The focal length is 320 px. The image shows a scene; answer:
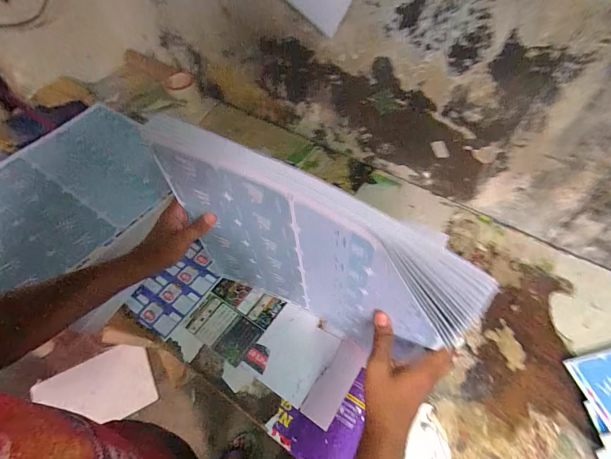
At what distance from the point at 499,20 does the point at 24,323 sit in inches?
30.52

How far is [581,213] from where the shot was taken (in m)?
0.61

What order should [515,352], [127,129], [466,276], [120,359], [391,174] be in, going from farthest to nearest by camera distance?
[120,359] > [391,174] > [127,129] > [515,352] > [466,276]

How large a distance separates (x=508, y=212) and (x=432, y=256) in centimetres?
56.5

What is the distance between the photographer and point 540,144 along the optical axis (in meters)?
0.56

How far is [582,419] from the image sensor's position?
0.49 meters

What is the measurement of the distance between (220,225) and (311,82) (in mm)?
482

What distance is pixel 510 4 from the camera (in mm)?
461

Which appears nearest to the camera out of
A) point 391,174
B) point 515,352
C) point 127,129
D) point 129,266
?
point 129,266

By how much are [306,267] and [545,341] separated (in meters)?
0.46

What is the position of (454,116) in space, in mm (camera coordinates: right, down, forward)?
(289, -219, 626)

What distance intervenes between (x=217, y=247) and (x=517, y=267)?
59.3 cm

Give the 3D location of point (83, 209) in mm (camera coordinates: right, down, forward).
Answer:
(-418, -37, 613)

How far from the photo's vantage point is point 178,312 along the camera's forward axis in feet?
2.07

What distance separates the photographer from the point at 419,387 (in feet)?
1.15

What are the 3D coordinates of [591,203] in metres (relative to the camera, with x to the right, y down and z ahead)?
(0.529, -0.048, 0.587)

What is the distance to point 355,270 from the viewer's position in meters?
0.35

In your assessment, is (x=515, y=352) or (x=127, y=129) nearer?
(x=515, y=352)

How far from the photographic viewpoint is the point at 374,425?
0.34 m

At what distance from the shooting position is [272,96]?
2.987 feet

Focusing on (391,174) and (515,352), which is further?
(391,174)

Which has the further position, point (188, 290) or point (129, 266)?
point (188, 290)

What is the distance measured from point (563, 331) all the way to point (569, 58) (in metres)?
0.45
